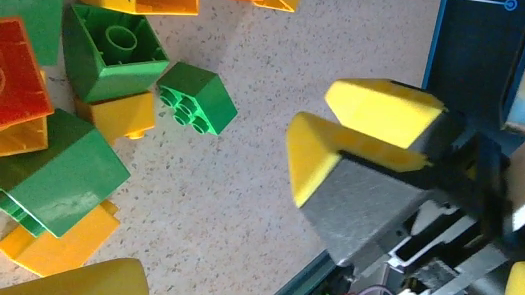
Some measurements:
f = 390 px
If the photo were rotated 360 degrees, which side would the yellow brick near x=45, y=254 end up on, right or left? left
To slide the yellow brick near x=45, y=254 horizontally in the image until it touches the green lego near x=194, y=91, which way does the yellow brick near x=45, y=254 move, right or left? right
From the camera's view, does the green lego near x=194, y=91 add to the count of things on the gripper's right side? no
